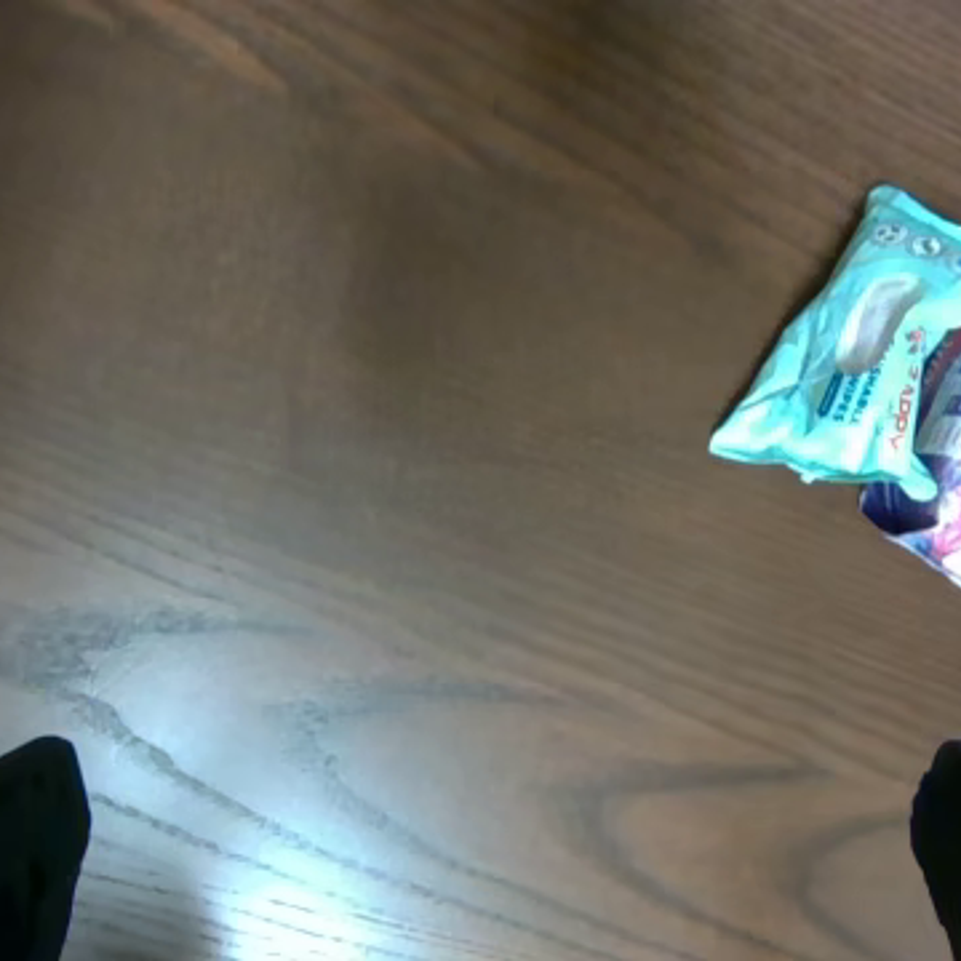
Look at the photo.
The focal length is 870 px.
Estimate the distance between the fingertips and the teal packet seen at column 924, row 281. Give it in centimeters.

Approximately 28.1 centimeters

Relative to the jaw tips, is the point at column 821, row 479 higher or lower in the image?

Higher

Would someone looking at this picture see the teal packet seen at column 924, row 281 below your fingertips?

No

